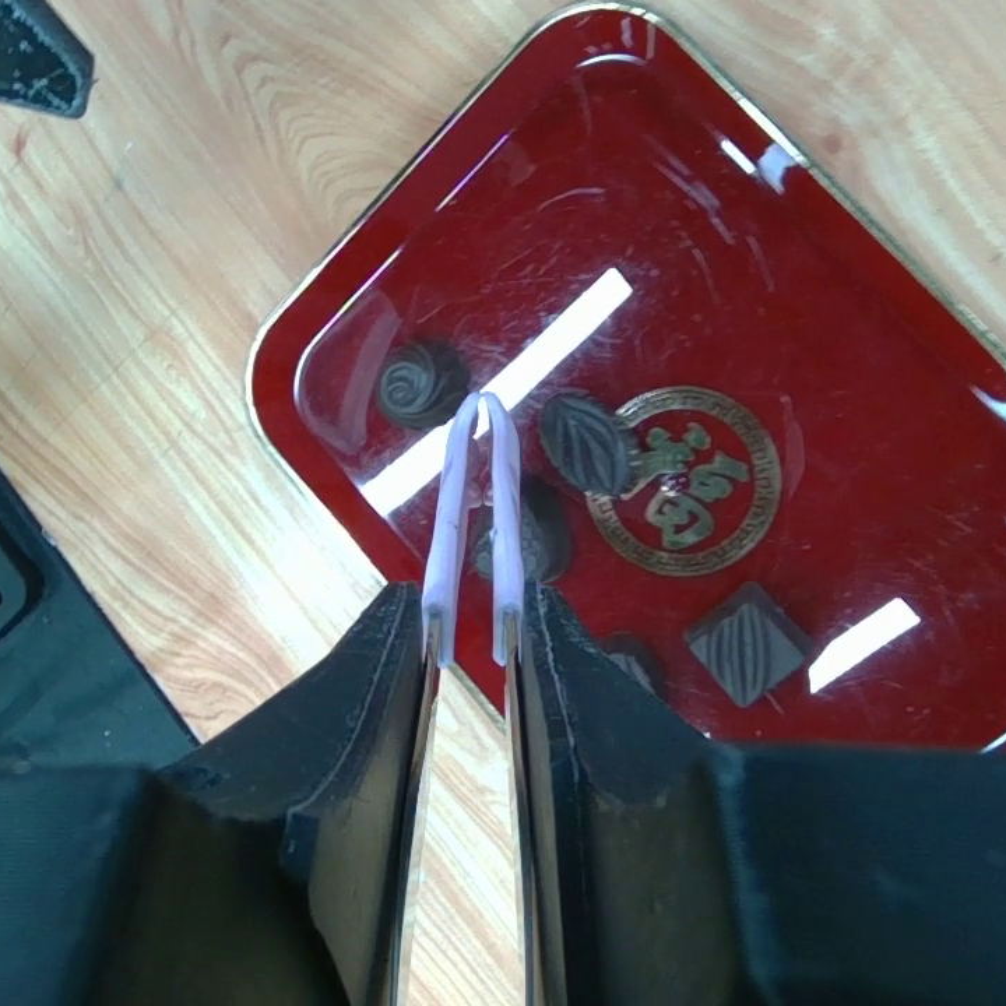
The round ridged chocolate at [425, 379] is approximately 2.8 centimeters in width.
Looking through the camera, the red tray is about 26.4 centimeters away.
